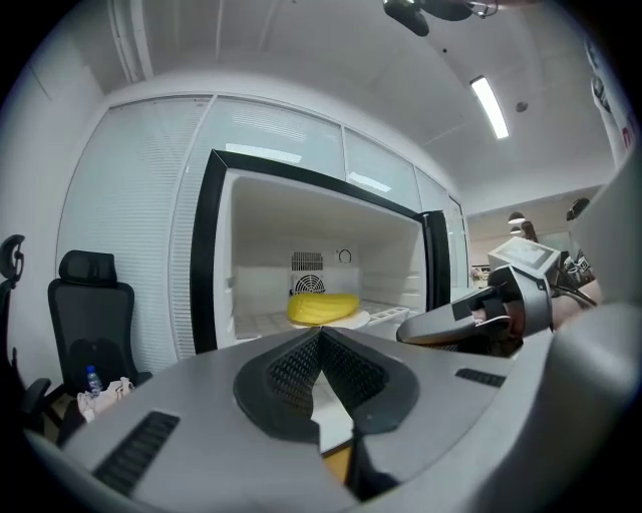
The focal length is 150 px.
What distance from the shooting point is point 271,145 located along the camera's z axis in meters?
0.824

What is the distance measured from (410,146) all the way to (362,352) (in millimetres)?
2494

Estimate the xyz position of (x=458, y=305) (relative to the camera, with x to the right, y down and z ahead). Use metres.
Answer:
(0.124, 0.046, 0.104)

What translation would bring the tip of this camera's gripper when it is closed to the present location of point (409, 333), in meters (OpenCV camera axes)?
(0.077, 0.022, 0.013)

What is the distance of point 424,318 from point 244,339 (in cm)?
21.0

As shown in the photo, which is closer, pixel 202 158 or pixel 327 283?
pixel 327 283

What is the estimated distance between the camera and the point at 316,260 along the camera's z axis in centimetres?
38.9

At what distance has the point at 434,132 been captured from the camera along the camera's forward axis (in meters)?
1.797

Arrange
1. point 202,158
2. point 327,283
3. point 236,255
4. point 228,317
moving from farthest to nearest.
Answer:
point 202,158 → point 327,283 → point 236,255 → point 228,317

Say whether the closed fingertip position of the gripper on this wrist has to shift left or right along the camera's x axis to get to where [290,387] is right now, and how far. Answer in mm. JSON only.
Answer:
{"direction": "left", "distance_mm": 25}

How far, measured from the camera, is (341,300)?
259 mm

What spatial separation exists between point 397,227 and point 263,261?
300 mm

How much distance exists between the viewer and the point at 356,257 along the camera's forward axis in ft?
1.480

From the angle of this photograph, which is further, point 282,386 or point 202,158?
point 202,158

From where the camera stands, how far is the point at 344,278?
1.391ft

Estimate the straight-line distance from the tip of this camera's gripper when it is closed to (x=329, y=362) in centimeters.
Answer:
2.8

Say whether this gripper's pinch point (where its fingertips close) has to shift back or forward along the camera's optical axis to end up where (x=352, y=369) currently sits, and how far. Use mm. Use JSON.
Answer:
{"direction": "back", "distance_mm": 37}

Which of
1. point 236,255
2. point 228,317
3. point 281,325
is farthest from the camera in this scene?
point 236,255

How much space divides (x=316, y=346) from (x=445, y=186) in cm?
314.7

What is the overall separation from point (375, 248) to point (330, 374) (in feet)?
1.157

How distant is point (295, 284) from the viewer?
0.351 meters

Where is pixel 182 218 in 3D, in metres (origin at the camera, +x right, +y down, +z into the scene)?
(-0.691, -0.178, 0.588)

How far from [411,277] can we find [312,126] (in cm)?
128.2

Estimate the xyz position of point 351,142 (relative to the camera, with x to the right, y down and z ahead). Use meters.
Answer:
(0.269, -0.979, 1.131)

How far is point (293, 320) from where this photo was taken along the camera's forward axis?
20.9 centimetres

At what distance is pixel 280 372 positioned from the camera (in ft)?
0.211

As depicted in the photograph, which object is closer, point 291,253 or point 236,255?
point 236,255
